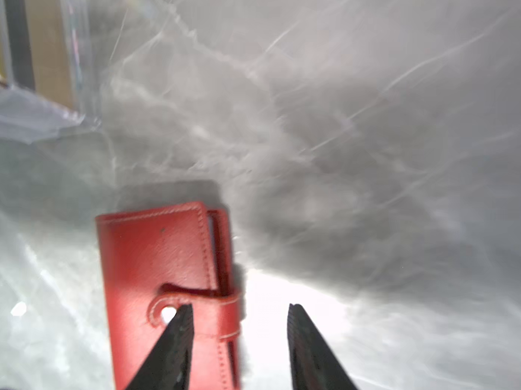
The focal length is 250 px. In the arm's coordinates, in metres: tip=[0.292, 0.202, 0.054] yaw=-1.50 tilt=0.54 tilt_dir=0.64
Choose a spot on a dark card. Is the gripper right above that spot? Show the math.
Dark card: at (16, 17)
Where the gripper would land: (260, 271)
Error right in the picture ≈ -0.088 m
Error up in the picture ≈ 0.111 m
Picture right, in the arm's axes = (cos(yaw), sin(yaw)) = (cos(-1.50), sin(-1.50)) = (0.071, -0.997)
Picture up, in the arm's axes = (-sin(yaw), cos(yaw)) = (0.997, 0.071)
Move = error right × picture right + error up × picture up = -0.088 × (0.071, -0.997) + 0.111 × (0.997, 0.071) = (0.104, 0.096) m
New position = tip + move = (0.292, 0.202) + (0.104, 0.096) = (0.396, 0.298) m
Length of the move = √(0.104² + 0.096²) = 0.142 m
Lined up (within 0.02 m)? 0.142 ≥ 0.02, so no
